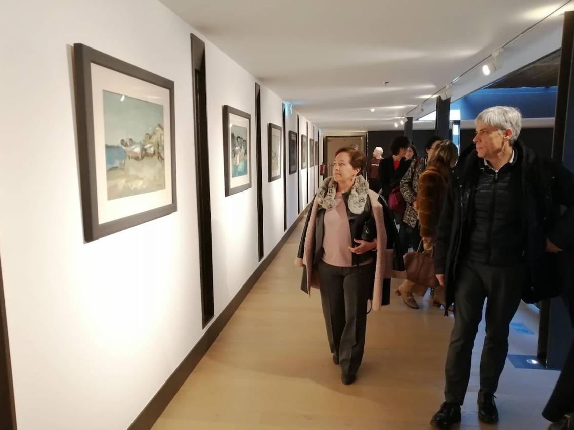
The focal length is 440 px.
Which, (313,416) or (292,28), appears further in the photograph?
(292,28)

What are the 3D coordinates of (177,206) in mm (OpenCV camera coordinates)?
(-688, -51, 2782)

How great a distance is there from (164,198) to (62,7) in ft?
3.60

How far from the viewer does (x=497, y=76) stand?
492 centimetres

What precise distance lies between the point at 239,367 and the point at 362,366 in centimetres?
86

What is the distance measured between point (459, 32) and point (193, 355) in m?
3.03

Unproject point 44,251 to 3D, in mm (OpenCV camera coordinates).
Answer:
(-853, 130, 1551)

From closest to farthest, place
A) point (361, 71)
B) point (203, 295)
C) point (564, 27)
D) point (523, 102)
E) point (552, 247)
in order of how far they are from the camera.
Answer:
point (552, 247), point (564, 27), point (203, 295), point (361, 71), point (523, 102)

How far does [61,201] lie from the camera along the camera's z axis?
64.8 inches

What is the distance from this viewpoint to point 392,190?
4813 millimetres

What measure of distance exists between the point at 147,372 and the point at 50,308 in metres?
0.96

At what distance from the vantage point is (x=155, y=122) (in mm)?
2346

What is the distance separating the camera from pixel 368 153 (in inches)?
670

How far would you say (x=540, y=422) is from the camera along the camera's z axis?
7.99ft

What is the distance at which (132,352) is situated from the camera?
2.24 metres

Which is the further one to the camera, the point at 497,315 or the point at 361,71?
the point at 361,71

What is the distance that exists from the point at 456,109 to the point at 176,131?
8.26 metres

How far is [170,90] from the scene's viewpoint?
100 inches

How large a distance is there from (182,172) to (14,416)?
1.71 metres

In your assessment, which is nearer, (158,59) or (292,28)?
(158,59)

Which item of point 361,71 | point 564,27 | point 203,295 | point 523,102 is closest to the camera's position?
point 564,27

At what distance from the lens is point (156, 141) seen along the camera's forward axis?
236cm

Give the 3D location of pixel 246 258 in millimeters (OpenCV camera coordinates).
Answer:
(-434, 460, 4680)
